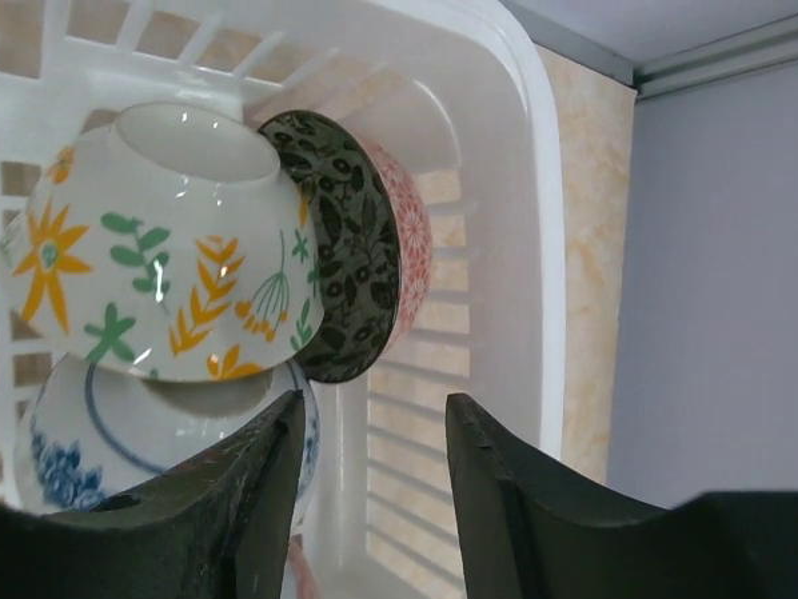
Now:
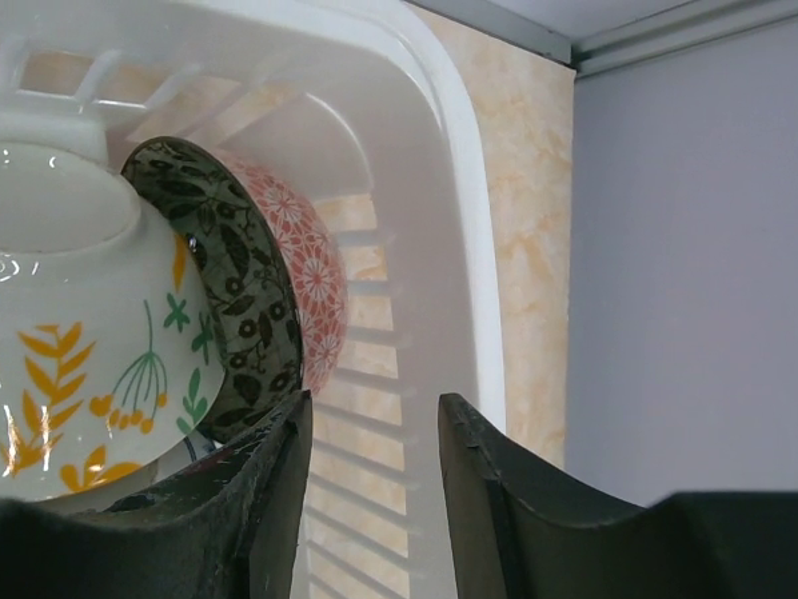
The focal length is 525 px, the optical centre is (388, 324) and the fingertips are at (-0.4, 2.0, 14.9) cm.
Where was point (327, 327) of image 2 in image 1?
[418, 272]
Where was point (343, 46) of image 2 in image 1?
[453, 36]
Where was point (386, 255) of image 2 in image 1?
[466, 223]
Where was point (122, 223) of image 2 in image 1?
[267, 169]
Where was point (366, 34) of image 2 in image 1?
[472, 27]
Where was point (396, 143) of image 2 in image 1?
[485, 125]
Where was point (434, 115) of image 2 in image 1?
[521, 101]
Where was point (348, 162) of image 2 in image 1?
[441, 142]
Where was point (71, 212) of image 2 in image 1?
[231, 157]
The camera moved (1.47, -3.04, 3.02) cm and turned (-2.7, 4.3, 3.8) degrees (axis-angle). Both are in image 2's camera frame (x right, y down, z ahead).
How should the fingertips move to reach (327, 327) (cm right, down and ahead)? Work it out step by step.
In image 1: (418, 272)
Lens distortion: small
With the camera's turn undone = (418, 272) rotated by (2.7, -4.3, -3.8) degrees = (374, 246)
Parallax in y = 246 − 327 = -81 px
Pixels from centre = 246 − 324 = -78 px
Depth = (focal length × move down − pixels from centre × move ahead) / parallax = (525 × (-3.04) − (-78) × 3.02) / (-81) = (-1596 − (-235.56)) / (-81) = -1360.44 / (-81) = 16.8 cm
Right of the camera = (x − centre x) × depth / focal length = (327 − 388) × 16.8 / 525 = -2.0 cm
Down from the camera = (y − centre y) × depth / focal length = (327 − 324) × 16.8 / 525 = 0.1 cm
From the fingertips = (right, down, depth) − fingertips = (-2.0, 0.1, 16.8) − (-0.4, 2.0, 14.9) = (-1.6, -1.9, 1.9) cm
Is that point where the fingertips would close? no
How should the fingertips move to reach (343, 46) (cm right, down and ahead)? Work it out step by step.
In image 1: (453, 36)
Lens distortion: small
With the camera's turn undone = (453, 36) rotated by (2.7, -4.3, -3.8) degrees = (394, 2)
Parallax in x = 394 − 343 = 51 px
Pixels from centre = 394 − 388 = 6 px
Depth = (focal length × move right − pixels from centre × move ahead) / parallax = (525 × 1.47 − 6 × 3.02) / 51 = (771.75 − 18.12) / 51 = 753.63 / 51 = 14.8 cm
Right of the camera = (x − centre x) × depth / focal length = (343 − 388) × 14.8 / 525 = -1.3 cm
Down from the camera = (y − centre y) × depth / focal length = (46 − 324) × 14.8 / 525 = -7.8 cm
From the fingertips = (right, down, depth) − fingertips = (-1.3, -7.8, 14.8) − (-0.4, 2.0, 14.9) = (-0.9, -9.8, -0.1) cm
Is that point where the fingertips would close? no
